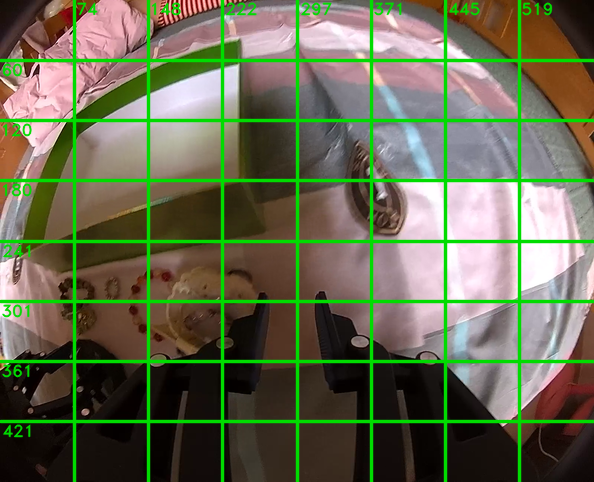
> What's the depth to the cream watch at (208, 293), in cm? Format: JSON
{"result_cm": 13.2}
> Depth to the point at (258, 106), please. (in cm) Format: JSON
{"result_cm": 22.1}
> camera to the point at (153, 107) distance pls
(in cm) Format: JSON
{"result_cm": 22.0}
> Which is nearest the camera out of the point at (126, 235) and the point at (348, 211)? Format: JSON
{"result": "point at (126, 235)"}
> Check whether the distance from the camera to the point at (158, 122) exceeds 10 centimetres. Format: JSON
{"result": true}
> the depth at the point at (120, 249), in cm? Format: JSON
{"result_cm": 14.9}
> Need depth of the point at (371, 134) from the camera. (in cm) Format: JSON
{"result_cm": 19.8}
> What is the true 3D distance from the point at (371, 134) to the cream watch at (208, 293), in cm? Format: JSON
{"result_cm": 20.1}
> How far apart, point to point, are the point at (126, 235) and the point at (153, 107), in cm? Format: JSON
{"result_cm": 20.4}
